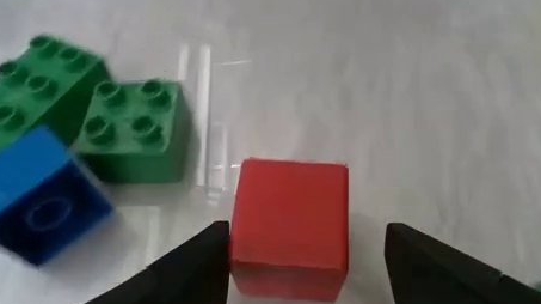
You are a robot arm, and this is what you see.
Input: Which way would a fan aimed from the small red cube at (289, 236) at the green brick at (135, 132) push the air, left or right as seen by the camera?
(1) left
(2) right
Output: (1)
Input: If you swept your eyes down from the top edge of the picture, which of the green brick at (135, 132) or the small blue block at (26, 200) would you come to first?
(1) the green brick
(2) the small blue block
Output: (1)
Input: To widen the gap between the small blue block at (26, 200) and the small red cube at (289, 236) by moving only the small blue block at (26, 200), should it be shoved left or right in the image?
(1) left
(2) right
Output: (1)
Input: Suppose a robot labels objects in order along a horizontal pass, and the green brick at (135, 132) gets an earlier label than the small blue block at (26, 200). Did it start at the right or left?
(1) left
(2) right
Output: (2)
